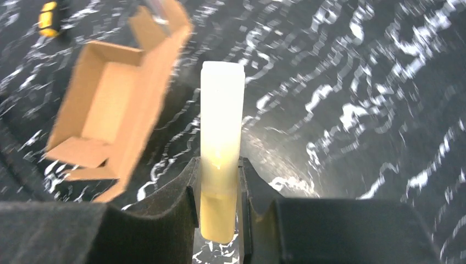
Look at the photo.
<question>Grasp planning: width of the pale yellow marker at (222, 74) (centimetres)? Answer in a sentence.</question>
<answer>The pale yellow marker at (222, 74) is approximately 2.2 cm in width.</answer>
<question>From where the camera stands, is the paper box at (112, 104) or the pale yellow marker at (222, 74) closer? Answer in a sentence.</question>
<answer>In this photo, of the paper box at (112, 104) and the pale yellow marker at (222, 74), the one closer to the camera is the pale yellow marker.</answer>
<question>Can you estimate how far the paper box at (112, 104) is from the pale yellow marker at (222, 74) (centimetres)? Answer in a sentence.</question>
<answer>A straight line from the pale yellow marker at (222, 74) to the paper box at (112, 104) would be 34.0 cm long.</answer>
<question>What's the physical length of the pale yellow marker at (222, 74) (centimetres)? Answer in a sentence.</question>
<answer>The actual length of the pale yellow marker at (222, 74) is close to 11.4 cm.</answer>
